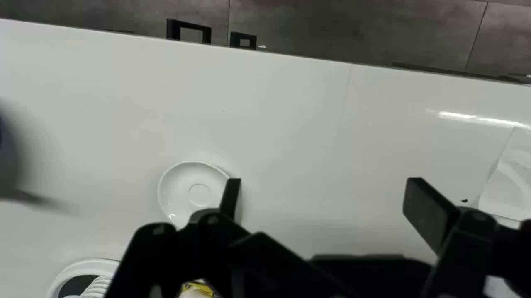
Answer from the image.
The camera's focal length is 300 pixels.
Q1. How far should the jaws open to grab the white plate at x=192, y=181?
A1. It measures about 4.4 inches.

Q2. Depth to the white plate at x=192, y=181, please.
A2. Roughly 17.8 inches from the viewpoint.

